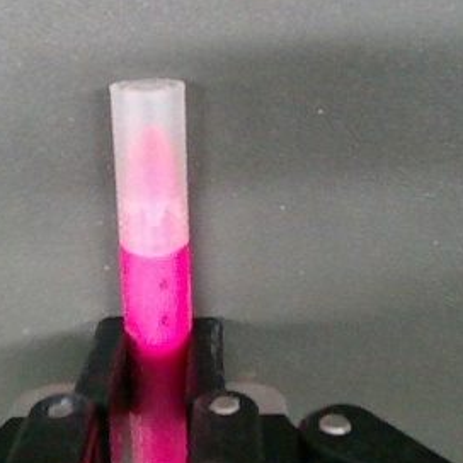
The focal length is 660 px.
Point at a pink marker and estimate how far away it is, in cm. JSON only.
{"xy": [147, 106], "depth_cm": 13.4}
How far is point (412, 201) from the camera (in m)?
0.150
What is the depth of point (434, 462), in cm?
10.1
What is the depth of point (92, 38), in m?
0.141
